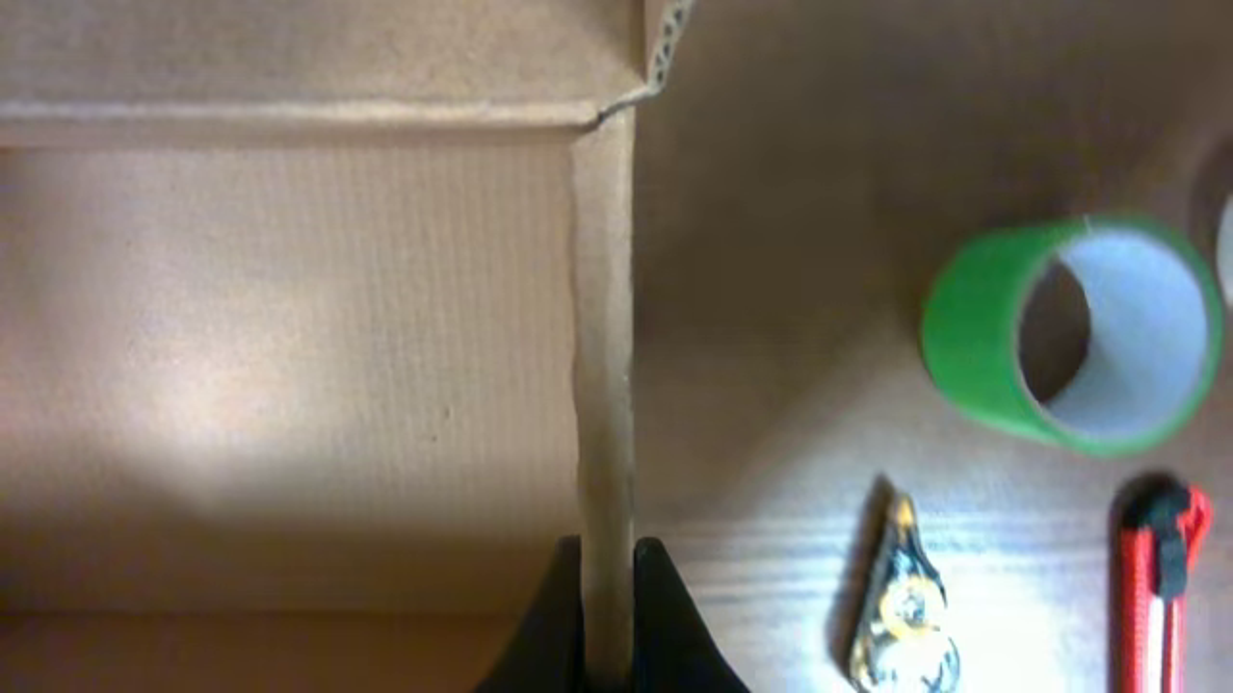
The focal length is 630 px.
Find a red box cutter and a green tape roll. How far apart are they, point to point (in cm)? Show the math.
Red box cutter: pixel (1166, 520), depth ≈ 28.2 cm
Green tape roll: pixel (1128, 401), depth ≈ 25.2 cm
Offset in the image plane ≈ 7.1 cm
Depth offset = 28.2 - 25.2 = 3.0 cm
Total distance = sqrt(offset in the image plane^2 + depth offset^2) = sqrt(7.1^2 + 3.0^2) = 7.7 cm
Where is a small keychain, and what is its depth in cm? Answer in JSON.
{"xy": [906, 653], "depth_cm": 28.0}
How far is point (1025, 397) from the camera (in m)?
0.23
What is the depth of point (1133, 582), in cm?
28.5
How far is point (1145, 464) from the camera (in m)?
0.29
